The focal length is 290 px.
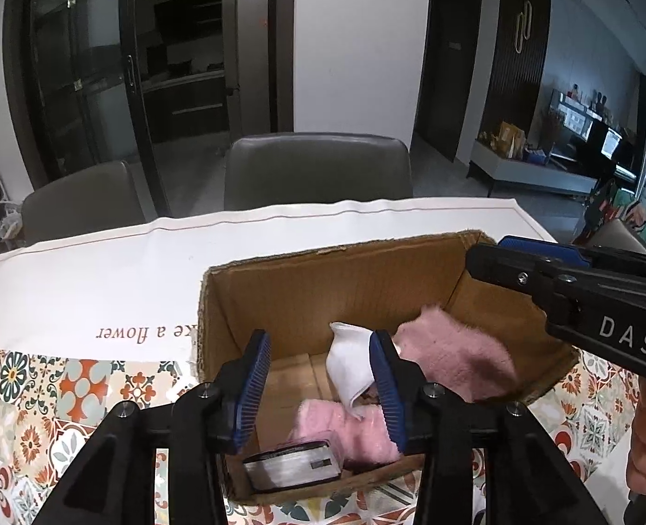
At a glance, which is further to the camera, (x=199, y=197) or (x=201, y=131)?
(x=201, y=131)

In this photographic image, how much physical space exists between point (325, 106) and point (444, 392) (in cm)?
128.5

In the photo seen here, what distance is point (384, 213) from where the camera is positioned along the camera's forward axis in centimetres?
51.6

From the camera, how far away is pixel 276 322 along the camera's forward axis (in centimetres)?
23.5

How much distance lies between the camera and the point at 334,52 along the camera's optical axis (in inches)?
37.79

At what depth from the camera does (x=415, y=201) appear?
549mm

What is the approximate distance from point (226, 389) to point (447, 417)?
0.219 ft

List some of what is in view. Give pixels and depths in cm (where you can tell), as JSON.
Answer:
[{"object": "fuzzy pink cloth", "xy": [453, 358], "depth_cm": 20.6}, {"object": "small dark-edged packet", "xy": [295, 464]}, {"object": "open cardboard box", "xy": [323, 283], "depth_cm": 21.7}, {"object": "white cloth", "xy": [349, 367], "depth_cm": 23.3}]

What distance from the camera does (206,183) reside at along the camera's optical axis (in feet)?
6.675

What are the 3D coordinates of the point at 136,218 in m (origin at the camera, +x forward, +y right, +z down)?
(0.490, -0.382, -0.091)

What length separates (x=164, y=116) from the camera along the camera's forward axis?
249.6cm

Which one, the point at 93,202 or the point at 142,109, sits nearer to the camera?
the point at 93,202

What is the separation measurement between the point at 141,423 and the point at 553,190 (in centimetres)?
327.1

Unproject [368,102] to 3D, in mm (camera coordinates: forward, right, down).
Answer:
(1143, 210, -728)

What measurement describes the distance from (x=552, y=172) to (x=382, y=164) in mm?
2593

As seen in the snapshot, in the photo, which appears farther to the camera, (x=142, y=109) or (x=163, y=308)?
(x=142, y=109)

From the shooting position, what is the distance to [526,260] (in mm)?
104

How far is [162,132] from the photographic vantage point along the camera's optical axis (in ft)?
8.564
